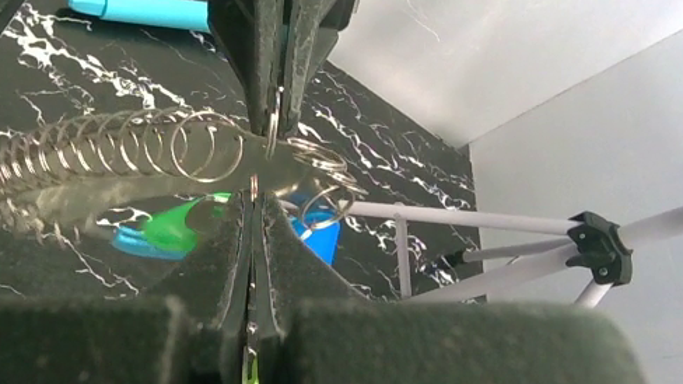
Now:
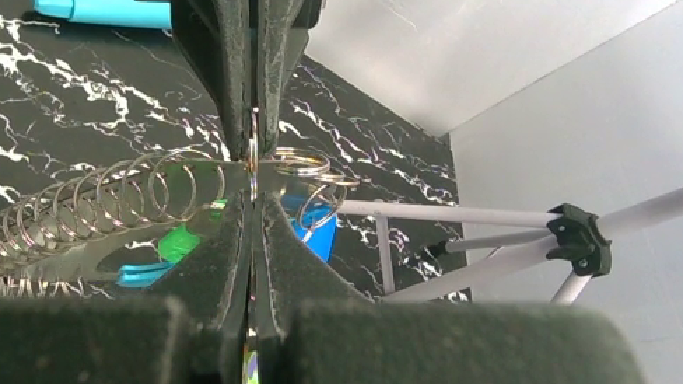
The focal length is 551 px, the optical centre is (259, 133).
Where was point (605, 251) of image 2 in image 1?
[626, 260]
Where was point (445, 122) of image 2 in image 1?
[465, 133]
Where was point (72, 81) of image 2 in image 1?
[101, 77]
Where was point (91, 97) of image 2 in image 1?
[120, 93]
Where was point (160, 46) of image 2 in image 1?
[187, 47]
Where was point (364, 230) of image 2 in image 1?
[382, 236]
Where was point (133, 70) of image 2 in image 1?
[161, 69]
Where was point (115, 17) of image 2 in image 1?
[145, 17]
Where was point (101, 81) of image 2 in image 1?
[130, 78]
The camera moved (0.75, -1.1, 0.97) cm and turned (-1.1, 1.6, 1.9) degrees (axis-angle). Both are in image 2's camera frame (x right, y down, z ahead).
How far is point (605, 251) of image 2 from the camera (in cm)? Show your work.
In image 1: (626, 260)
Lens distortion: small
With the camera's turn undone = (626, 260) rotated by (1.1, -1.6, -1.9) degrees = (607, 235)
Parallax in y = 235 − 251 = -16 px
Pixels from centre = 235 − 133 = 102 px
Depth = (focal length × move down − pixels from centre × move ahead) / parallax = (551 × (-1.1) − 102 × 0.97) / (-16) = (-606.1 − 98.94) / (-16) = -705.04 / (-16) = 44.1 cm
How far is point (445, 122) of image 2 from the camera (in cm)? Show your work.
In image 1: (465, 133)
Lens distortion: small
With the camera's turn undone = (465, 133) rotated by (1.1, -1.6, -1.9) degrees = (447, 116)
Parallax in y = 116 − 122 = -6 px, too small to triangulate
Estimated depth ≈ 95.3 cm
